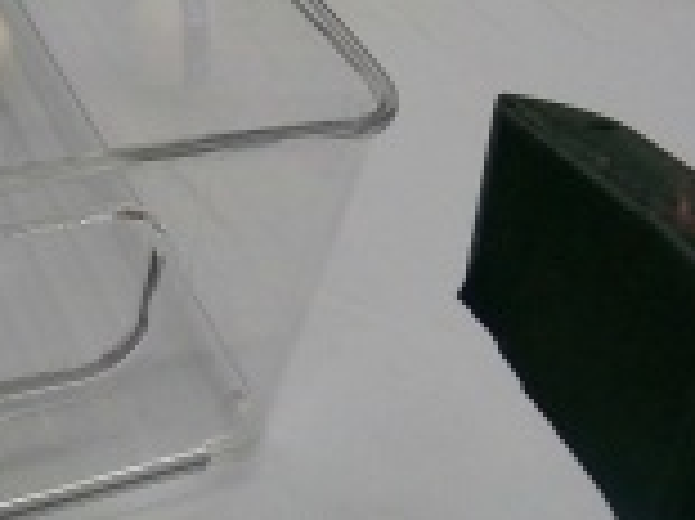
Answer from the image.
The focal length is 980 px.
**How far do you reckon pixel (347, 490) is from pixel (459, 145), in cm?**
12.6

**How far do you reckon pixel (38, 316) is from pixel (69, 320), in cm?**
0.5

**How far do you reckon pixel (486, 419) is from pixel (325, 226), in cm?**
8.0

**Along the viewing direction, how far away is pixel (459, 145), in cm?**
28.3

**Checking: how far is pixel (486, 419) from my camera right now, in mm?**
210

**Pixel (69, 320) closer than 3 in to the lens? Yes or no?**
no

